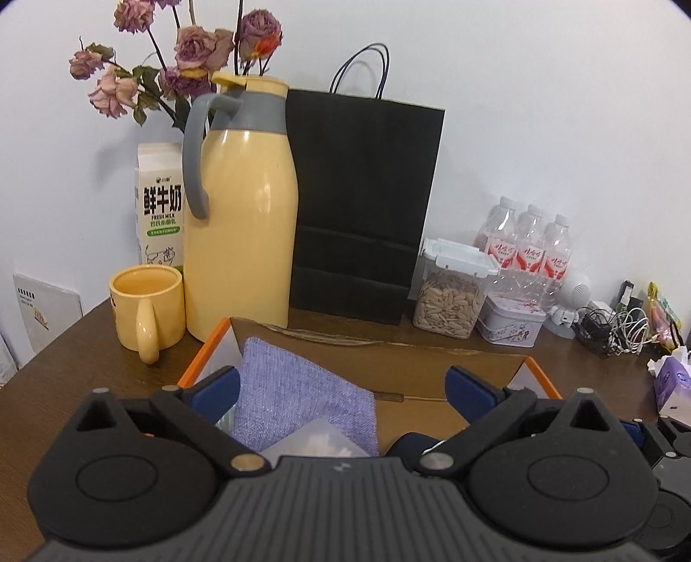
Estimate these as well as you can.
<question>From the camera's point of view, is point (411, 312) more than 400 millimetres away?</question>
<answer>Yes</answer>
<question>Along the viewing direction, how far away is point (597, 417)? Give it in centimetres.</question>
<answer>6.8 centimetres, roughly.</answer>
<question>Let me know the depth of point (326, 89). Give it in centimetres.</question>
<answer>47.7 centimetres.</answer>
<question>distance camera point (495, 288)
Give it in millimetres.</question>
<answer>530 millimetres from the camera.</answer>
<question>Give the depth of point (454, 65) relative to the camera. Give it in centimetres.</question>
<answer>Somewhere near 44.2 centimetres.</answer>
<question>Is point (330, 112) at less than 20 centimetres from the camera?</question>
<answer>No</answer>
